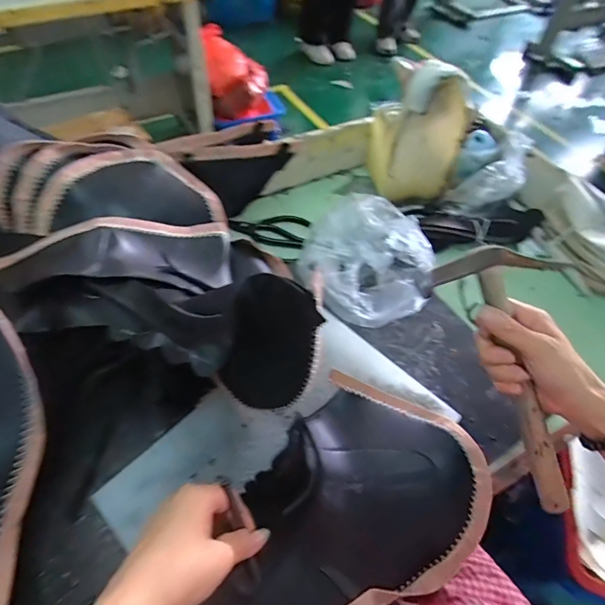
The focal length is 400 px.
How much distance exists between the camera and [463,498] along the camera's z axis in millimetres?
354

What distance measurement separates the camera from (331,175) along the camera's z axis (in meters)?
0.716

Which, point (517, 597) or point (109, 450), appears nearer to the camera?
point (109, 450)

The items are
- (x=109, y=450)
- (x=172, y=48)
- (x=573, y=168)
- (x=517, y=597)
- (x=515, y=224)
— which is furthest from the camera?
(x=573, y=168)

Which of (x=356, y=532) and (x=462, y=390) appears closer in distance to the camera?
(x=356, y=532)

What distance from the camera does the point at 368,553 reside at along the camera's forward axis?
337 mm

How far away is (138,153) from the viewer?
1.629 feet

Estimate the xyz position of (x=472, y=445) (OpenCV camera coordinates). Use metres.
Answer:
(0.158, 0.133, 0.372)

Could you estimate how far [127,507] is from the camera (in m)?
0.354

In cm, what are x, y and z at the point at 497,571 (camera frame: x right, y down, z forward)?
(22.8, 31.4, 46.6)

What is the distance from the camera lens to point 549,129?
7.758 feet

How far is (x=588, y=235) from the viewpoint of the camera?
56.7 centimetres

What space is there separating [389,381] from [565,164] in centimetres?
245.9

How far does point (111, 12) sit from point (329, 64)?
60.60 inches

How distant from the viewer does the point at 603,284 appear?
556 millimetres

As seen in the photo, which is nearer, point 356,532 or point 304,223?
point 356,532

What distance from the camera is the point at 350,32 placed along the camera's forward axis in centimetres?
236.2

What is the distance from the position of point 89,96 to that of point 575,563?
2061 mm

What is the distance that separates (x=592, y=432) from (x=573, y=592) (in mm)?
461

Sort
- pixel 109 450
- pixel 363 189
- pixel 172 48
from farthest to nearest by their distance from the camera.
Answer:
pixel 172 48 > pixel 363 189 > pixel 109 450

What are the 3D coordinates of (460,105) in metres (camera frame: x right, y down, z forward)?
(0.216, -0.268, 0.545)

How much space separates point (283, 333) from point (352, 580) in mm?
207

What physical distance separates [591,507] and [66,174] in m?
0.928
